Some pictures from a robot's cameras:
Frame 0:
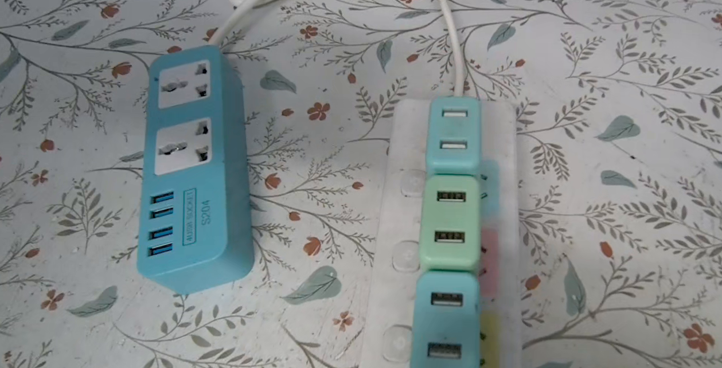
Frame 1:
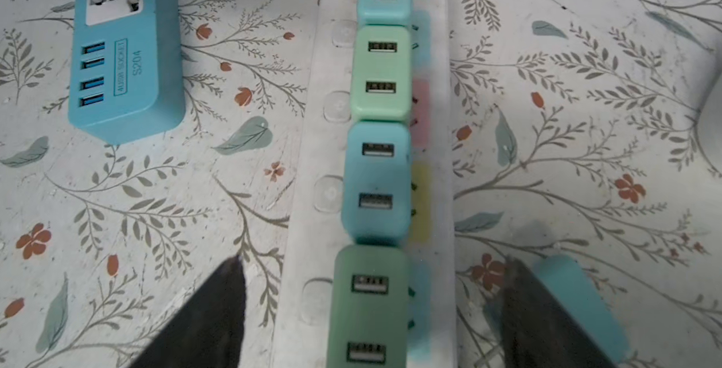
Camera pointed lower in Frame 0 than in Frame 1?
No
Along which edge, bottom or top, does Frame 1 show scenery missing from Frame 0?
Bottom
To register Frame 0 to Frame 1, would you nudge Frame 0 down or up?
Up
